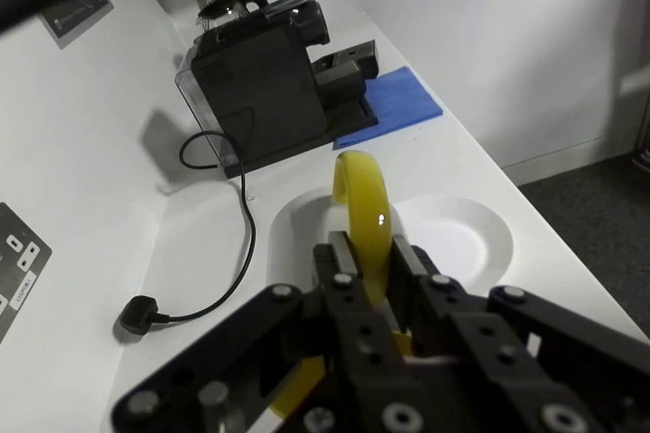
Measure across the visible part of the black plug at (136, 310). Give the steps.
True size ≈ 4.7 cm
Endpoints: (129, 301), (150, 328)
Size in pixels = √((150 − 129)² + (328 − 301)²) = 34 px
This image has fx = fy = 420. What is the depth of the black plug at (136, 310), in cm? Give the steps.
Distance = focal length × true size ÷ size in pixels = 420 × 4.7 ÷ 34 = 58.1 cm
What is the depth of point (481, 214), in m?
0.525
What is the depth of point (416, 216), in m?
0.572
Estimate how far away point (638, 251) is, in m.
1.373
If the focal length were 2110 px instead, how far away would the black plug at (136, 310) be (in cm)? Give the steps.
Distance = focal length × true size ÷ size in pixels = 2110 × 4.7 ÷ 34 = 291.7 cm
